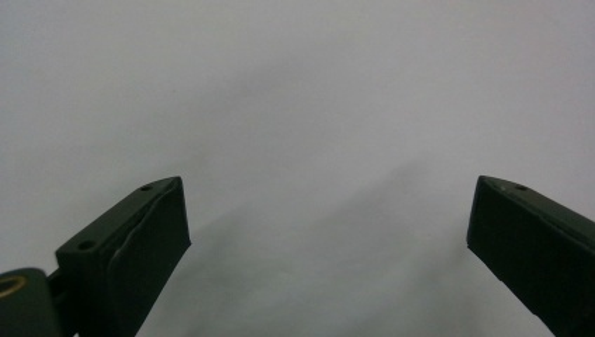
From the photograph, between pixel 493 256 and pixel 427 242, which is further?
pixel 427 242

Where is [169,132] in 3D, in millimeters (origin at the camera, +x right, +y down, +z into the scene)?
(-58, -16, 137)

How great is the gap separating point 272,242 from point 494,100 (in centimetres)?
13.3

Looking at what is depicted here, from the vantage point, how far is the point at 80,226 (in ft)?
0.391

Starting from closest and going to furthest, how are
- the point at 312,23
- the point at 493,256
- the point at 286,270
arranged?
the point at 493,256 < the point at 286,270 < the point at 312,23

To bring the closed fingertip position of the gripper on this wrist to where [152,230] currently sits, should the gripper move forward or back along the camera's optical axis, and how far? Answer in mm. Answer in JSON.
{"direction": "back", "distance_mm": 39}

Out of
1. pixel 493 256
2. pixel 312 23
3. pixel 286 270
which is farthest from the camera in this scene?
pixel 312 23

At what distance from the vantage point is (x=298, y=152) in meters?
0.137

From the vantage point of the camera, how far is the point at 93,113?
140 mm

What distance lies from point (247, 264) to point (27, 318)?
0.074 m

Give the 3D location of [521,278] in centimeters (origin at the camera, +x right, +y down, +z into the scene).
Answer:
(5.6, 2.7, 7.5)

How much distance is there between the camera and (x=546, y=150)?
0.145 m

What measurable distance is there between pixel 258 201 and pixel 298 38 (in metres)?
0.093

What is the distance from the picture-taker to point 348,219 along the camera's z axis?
126 mm

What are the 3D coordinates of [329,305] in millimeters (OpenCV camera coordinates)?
(12, 51, 113)

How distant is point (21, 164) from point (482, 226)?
6.93 inches

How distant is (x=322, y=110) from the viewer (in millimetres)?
147

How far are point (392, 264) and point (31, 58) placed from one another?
196mm

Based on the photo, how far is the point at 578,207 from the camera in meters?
0.134

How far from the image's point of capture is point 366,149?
140mm

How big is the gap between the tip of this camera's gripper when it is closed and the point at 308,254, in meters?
0.028

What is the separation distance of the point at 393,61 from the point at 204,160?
11.0 cm

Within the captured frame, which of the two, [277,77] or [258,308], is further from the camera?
[277,77]

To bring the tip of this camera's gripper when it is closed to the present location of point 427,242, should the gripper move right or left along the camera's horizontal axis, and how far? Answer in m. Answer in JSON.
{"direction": "right", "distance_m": 0.043}

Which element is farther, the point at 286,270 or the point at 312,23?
the point at 312,23

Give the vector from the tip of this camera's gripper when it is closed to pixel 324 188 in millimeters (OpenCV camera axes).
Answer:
(2, 1, 18)

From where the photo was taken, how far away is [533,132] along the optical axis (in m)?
0.149
